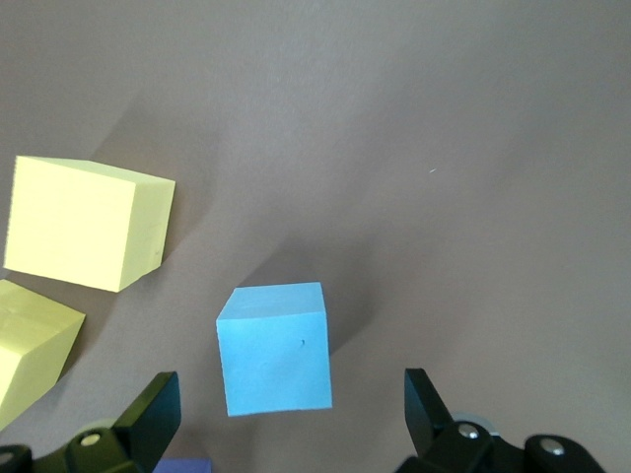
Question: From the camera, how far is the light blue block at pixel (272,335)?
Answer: Its depth is about 8.3in.

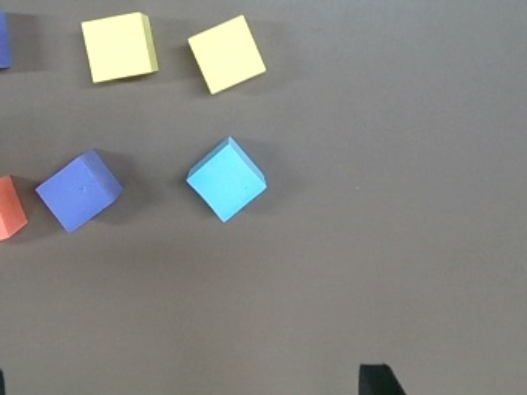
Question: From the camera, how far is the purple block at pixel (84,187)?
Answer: Its depth is about 24.7in.

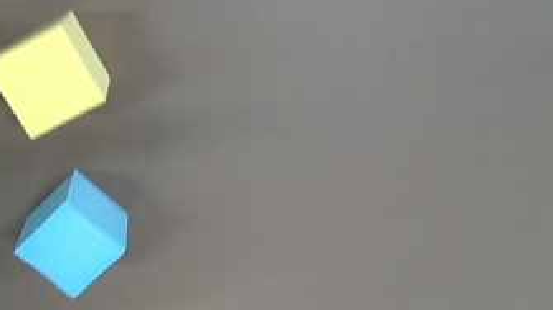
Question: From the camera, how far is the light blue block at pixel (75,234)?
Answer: Its depth is about 18.8in.

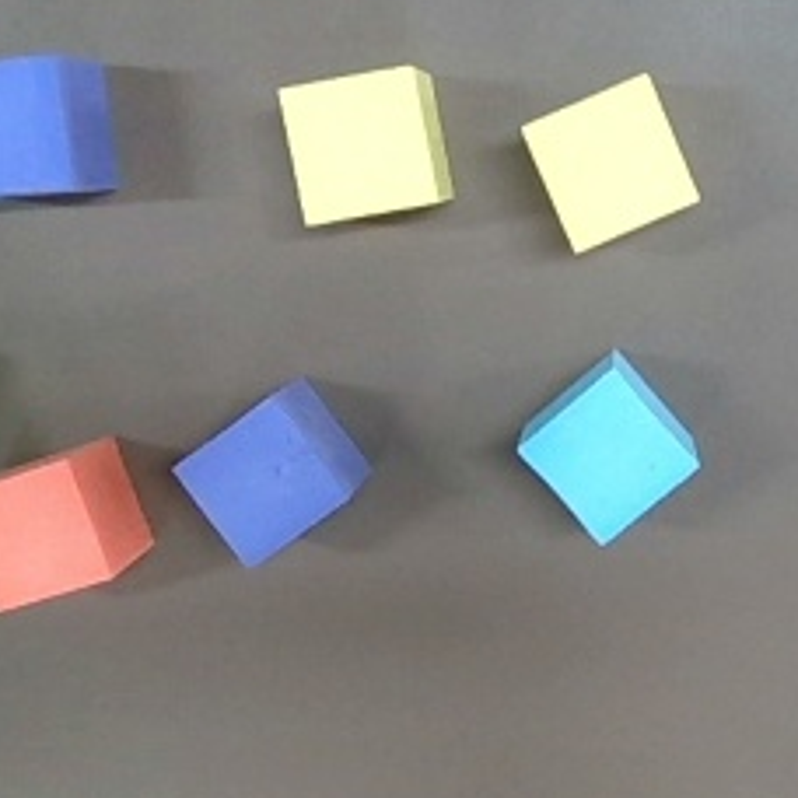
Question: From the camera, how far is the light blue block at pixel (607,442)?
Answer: Its depth is about 24.3in.

